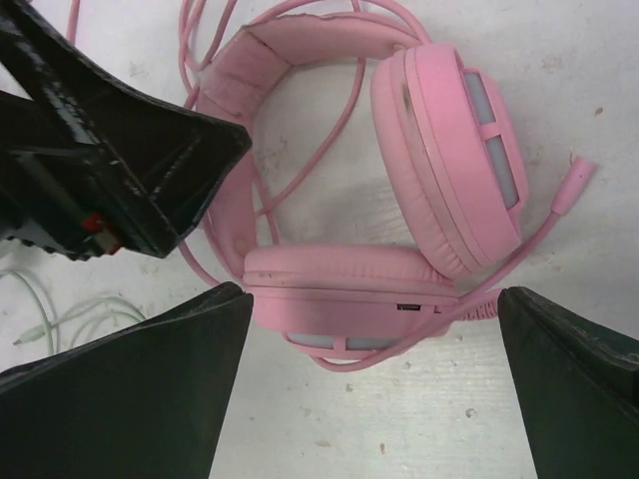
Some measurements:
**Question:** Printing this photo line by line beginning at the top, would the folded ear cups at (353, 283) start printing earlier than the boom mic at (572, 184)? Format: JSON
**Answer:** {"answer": "no"}

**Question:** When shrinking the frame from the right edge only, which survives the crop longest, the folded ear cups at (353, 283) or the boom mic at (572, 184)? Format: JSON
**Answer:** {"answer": "the folded ear cups"}

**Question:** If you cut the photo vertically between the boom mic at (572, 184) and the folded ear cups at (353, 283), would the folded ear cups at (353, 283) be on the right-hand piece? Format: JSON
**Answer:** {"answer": "no"}

